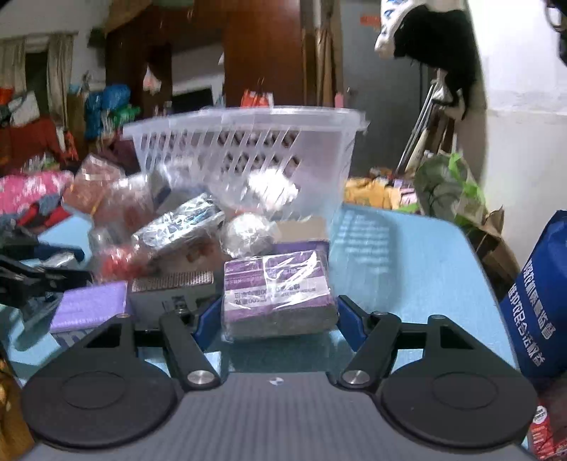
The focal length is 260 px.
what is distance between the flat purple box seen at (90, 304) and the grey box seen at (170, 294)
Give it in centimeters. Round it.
Roughly 5 cm
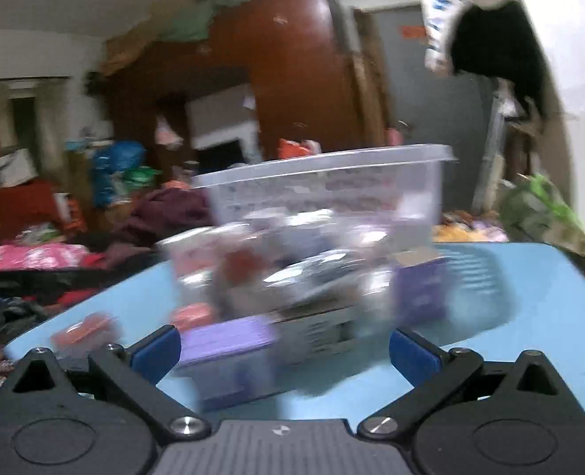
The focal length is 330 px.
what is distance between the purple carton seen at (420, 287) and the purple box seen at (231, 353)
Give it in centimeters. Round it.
Roughly 14 cm
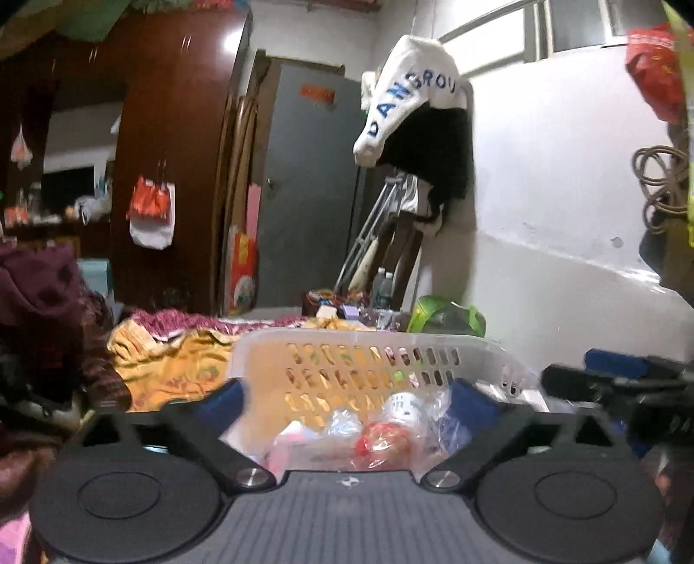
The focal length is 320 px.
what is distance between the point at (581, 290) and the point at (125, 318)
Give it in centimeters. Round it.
Roughly 155 cm
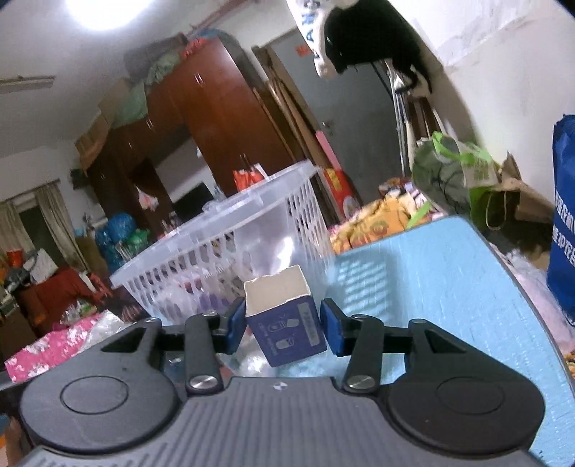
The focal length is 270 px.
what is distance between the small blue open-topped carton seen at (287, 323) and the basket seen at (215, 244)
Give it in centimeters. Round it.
Roughly 13 cm
